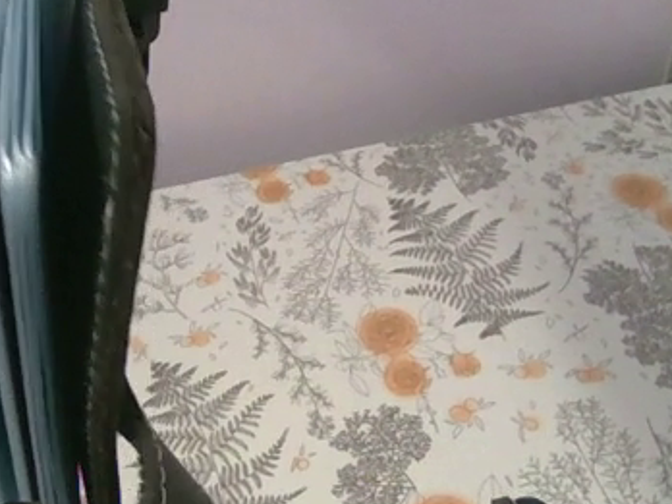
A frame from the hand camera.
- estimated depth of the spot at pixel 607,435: 509 mm.
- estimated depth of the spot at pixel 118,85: 84 mm.
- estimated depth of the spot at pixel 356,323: 579 mm.
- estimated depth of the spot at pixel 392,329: 574 mm.
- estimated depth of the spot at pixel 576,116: 733 mm.
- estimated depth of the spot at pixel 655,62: 793 mm.
